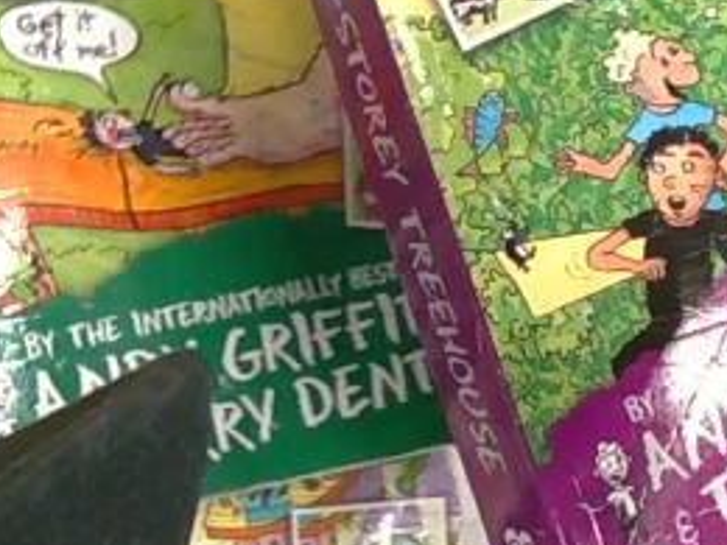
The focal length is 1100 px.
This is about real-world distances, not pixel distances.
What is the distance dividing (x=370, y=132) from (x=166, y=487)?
2.75 inches

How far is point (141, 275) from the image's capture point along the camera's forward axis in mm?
214

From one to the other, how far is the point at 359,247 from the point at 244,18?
5.3 centimetres

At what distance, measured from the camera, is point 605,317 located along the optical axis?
6.79 inches

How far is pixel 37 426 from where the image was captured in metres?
0.123

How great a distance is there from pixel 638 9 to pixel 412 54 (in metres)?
0.036

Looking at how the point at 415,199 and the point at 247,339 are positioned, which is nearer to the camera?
the point at 415,199

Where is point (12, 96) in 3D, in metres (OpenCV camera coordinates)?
(-0.062, -0.032, 0.211)

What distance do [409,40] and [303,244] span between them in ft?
0.234

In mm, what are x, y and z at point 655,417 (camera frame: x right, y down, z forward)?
(48, 24, 175)

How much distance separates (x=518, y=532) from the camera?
18.8cm

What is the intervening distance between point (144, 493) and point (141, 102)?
10.7 centimetres

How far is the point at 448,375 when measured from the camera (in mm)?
190

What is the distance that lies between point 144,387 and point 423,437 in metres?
0.104

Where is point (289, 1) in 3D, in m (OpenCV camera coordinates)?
(-0.015, -0.058, 0.239)

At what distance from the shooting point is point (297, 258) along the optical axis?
0.749 ft

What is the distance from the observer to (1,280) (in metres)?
0.204

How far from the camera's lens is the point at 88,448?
0.120 meters

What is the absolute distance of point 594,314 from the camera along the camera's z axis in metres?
0.172

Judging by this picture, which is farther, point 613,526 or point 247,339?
point 247,339
